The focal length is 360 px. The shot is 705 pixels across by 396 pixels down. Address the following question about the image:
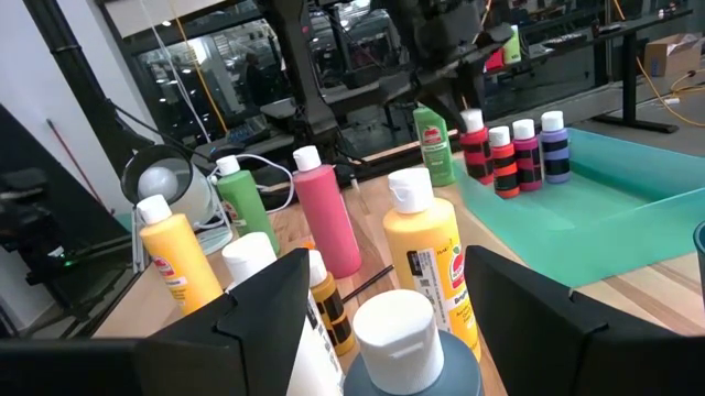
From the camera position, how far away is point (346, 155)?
804 millimetres

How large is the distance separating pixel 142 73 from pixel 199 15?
817mm

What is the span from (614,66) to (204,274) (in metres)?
4.454

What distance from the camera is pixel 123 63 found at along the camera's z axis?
3.511 meters

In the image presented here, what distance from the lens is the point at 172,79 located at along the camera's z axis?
11.952 ft

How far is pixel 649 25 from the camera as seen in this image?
2.194 m

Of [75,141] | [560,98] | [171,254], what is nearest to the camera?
[171,254]

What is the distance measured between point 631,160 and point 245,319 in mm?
498

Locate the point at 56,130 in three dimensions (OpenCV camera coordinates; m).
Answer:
(-2.701, -0.601, 3.138)

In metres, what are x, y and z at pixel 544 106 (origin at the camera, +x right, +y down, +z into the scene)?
(1.886, -0.940, 3.628)

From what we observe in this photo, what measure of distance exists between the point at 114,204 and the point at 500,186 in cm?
385.9

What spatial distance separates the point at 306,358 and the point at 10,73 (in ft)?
13.626

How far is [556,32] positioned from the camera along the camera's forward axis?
3.550 m

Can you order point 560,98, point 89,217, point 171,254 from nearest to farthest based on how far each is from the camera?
1. point 171,254
2. point 89,217
3. point 560,98

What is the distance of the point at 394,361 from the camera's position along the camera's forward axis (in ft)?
0.400

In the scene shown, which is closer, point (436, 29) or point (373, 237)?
point (436, 29)

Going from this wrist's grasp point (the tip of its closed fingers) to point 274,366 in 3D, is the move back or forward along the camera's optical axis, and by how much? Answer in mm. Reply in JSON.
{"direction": "back", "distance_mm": 35}

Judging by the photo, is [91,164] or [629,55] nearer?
[629,55]

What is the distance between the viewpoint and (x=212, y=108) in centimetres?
379.6

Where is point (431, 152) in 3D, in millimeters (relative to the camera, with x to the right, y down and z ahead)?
(120, -77, 603)

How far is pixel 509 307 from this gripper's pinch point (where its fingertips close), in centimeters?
3.8

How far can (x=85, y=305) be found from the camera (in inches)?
103.41

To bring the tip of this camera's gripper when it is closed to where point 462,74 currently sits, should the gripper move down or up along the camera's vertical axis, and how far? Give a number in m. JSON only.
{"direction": "up", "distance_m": 0.174}

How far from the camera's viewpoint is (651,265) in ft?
1.059

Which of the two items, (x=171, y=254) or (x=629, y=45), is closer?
(x=171, y=254)

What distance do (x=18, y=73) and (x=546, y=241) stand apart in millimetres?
4182

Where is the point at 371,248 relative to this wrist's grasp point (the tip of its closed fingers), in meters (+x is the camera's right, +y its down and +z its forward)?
(0.005, 0.051, 0.384)
